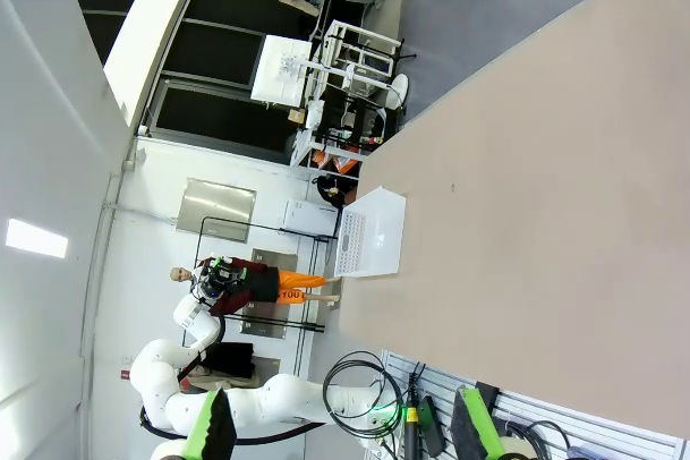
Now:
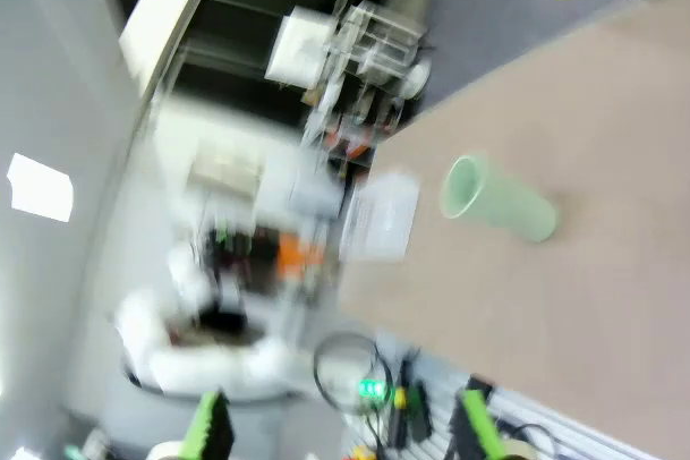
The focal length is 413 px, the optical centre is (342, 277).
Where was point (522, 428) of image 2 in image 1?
[533, 426]
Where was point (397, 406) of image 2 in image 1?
[409, 423]
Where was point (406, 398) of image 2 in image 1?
[417, 414]
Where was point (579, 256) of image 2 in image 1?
[562, 252]
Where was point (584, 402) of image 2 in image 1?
[582, 392]
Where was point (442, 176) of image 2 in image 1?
[426, 192]
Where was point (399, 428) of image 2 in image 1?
[415, 445]
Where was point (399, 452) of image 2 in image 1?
out of view
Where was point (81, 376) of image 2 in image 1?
[95, 426]
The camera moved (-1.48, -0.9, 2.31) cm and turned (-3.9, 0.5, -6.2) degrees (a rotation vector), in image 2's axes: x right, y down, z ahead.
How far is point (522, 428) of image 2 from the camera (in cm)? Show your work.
In image 1: (533, 426)
Lens distortion: too large to triangulate
Depth by eye: about 65.8 cm
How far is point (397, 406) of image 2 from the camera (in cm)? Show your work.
In image 1: (409, 423)
Lens distortion: too large to triangulate
Depth by eye: about 102.4 cm
